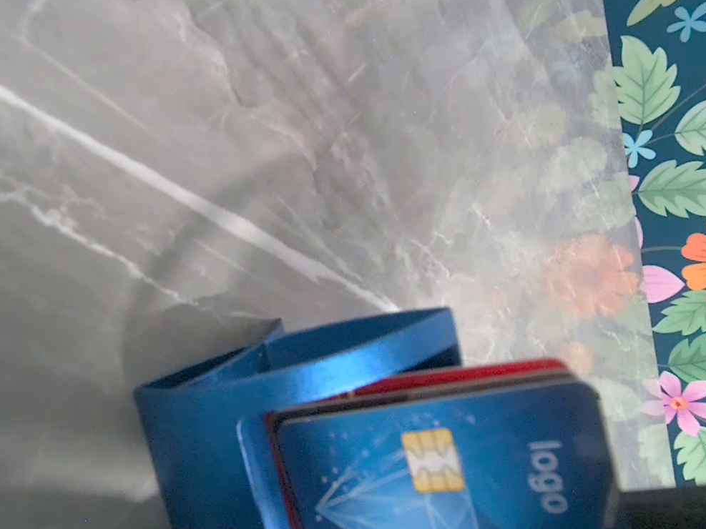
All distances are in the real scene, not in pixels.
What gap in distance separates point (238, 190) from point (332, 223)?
32 millimetres

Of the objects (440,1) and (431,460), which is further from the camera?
(440,1)

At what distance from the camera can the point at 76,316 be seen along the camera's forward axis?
7.2 centimetres

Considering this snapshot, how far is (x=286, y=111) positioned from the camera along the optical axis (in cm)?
11.8

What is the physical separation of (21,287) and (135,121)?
3.6 centimetres

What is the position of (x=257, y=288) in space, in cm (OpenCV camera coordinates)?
(-2.2, 0.5, 10.5)

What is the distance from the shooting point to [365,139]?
0.475 ft

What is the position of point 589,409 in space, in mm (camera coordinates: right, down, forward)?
(34, 21, 79)

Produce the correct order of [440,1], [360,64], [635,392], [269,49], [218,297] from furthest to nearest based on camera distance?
[635,392]
[440,1]
[360,64]
[269,49]
[218,297]

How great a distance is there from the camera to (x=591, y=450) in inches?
3.12

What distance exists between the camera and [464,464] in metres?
0.077

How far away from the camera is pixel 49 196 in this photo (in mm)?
71

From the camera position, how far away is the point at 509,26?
0.859 feet

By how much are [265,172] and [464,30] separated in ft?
0.461

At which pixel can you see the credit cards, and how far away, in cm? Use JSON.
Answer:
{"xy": [441, 491], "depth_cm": 7.7}

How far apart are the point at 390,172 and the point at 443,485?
3.82 inches

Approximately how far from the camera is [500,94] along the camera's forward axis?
0.793 ft

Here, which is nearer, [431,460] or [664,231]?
[431,460]
